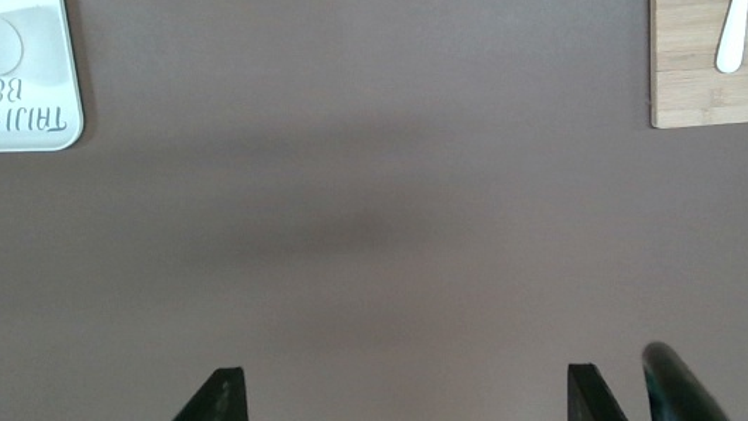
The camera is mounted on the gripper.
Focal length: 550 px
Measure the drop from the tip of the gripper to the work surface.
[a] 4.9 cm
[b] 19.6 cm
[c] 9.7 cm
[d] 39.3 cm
[d]
